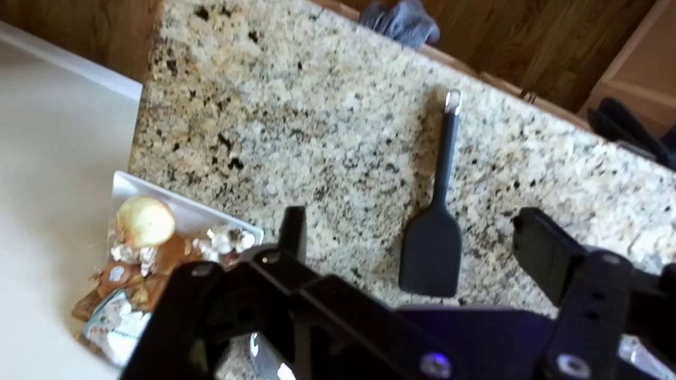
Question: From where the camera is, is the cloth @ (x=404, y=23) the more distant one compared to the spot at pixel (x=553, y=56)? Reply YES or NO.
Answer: NO.

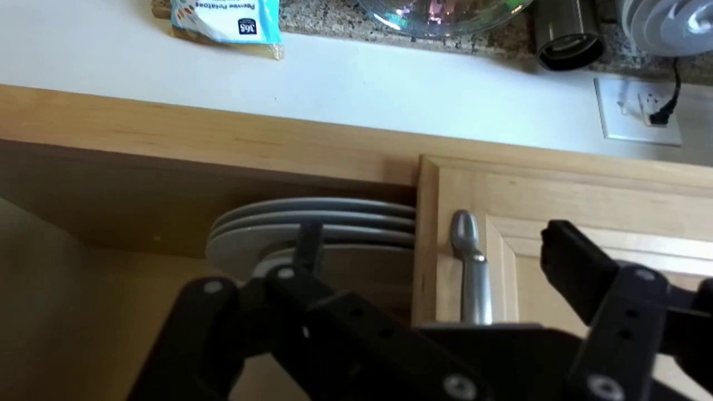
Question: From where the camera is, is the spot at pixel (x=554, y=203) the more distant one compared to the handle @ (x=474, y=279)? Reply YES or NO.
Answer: YES.

